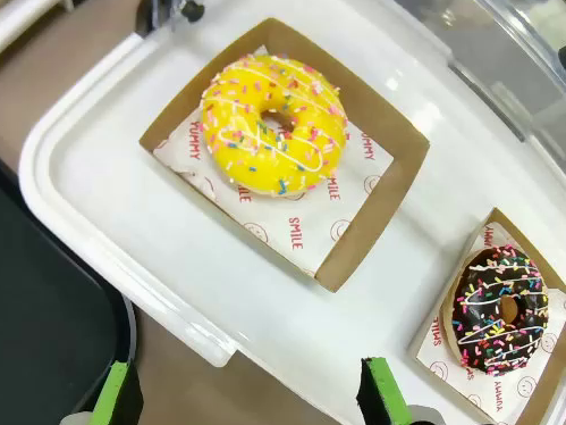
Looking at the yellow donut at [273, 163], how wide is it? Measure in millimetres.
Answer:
87 mm
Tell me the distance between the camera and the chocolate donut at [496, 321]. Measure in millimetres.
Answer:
243 mm
